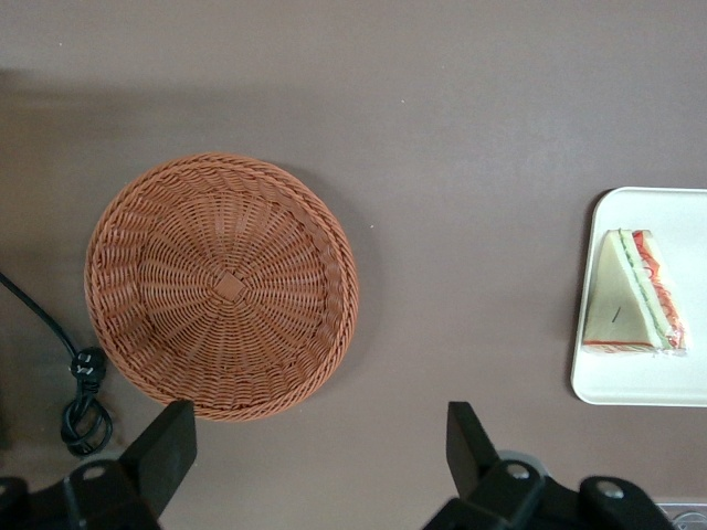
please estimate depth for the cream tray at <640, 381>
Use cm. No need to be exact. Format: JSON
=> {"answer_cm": 53}
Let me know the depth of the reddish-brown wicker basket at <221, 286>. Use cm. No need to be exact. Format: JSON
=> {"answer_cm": 50}
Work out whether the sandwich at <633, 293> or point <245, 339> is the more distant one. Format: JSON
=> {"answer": "point <245, 339>"}
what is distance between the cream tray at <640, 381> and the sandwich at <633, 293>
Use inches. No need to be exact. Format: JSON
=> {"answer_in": 6}
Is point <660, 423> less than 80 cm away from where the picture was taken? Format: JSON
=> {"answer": true}
